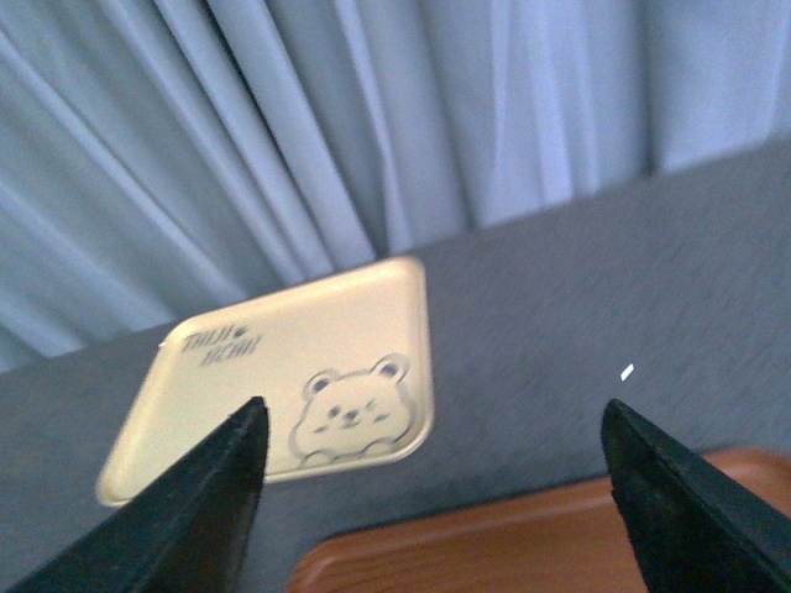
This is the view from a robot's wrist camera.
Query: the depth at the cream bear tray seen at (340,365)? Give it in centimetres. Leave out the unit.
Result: 45.3
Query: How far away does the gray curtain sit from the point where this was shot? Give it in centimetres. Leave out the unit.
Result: 48.4
